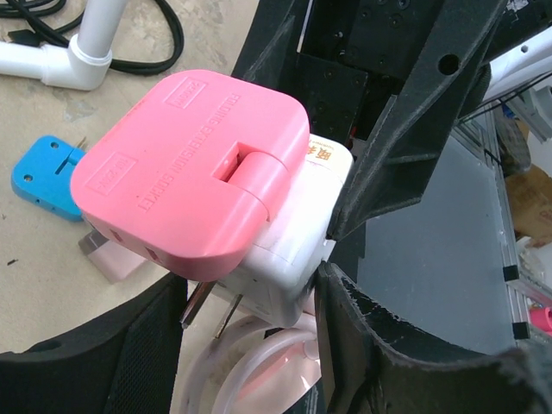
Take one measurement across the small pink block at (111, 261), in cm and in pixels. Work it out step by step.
Physical span ~ 4.7 cm
Edge pixels: (78, 243), (131, 272)
Span in pixels = sqrt((131 - 78)**2 + (272 - 243)**2) = 60 px
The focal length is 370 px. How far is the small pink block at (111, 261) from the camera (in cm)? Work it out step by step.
Depth = focal length * physical span / span in pixels = 370 * 4.7 / 60 = 29.0 cm
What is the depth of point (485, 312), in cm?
63.0
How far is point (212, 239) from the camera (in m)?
0.086
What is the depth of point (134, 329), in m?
0.082
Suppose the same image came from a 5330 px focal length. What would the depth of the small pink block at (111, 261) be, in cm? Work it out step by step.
Depth = focal length * physical span / span in pixels = 5330 * 4.7 / 60 = 417.5 cm
